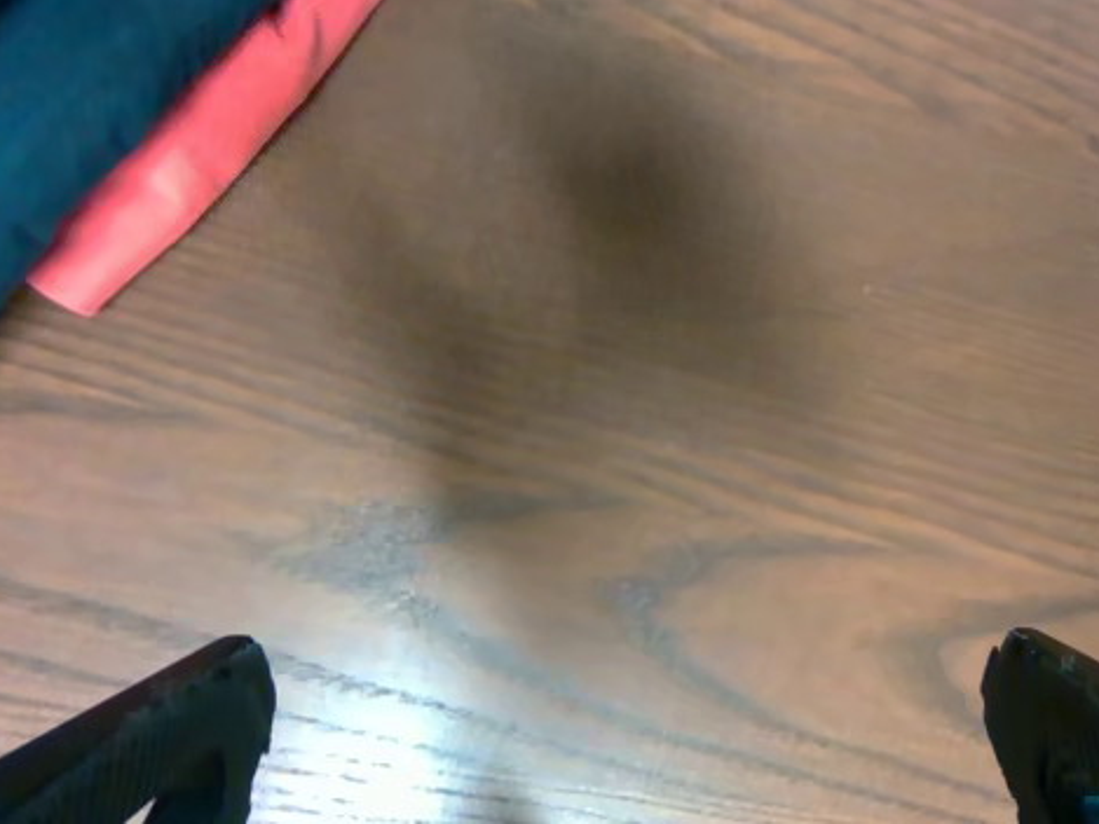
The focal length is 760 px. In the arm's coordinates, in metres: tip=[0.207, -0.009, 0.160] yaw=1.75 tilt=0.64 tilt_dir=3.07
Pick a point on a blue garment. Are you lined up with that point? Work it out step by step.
Blue garment: pixel (17, 122)
Where the gripper would land if it went straight down: (535, 580)
Gap right in the image ≈ -0.143 m
Gap up in the image ≈ 0.121 m
Image right, in the arm's axes = (cos(yaw), sin(yaw)) = (cos(1.75), sin(1.75)) = (-0.178, 0.984)
Image up, in the arm's axes = (-sin(yaw), cos(yaw)) = (-0.984, -0.178)
Move = gap right × image right + gap up × image up = -0.143 × (-0.178, 0.984) + 0.121 × (-0.984, -0.178) = (-0.094, -0.162) m
New position = tip + move = (0.207, -0.009) + (-0.094, -0.162) = (0.113, -0.171) m
Length of the move = √((-0.094)² + (-0.162)²) = 0.187 m
Lined up (within 0.02 m)? 0.187 ≥ 0.02, so no
